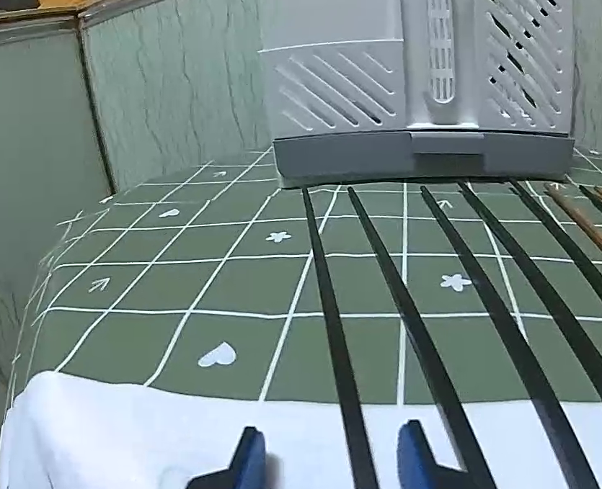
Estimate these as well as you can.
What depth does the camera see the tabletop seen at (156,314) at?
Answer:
I'd say 0.203 m.
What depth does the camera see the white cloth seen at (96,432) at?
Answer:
I'd say 0.134 m.
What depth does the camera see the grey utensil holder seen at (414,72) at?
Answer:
I'd say 0.304 m.
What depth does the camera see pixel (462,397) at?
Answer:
I'd say 0.132 m.
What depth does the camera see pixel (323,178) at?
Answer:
I'd say 0.338 m.
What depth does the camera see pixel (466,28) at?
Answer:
I'd say 0.282 m.
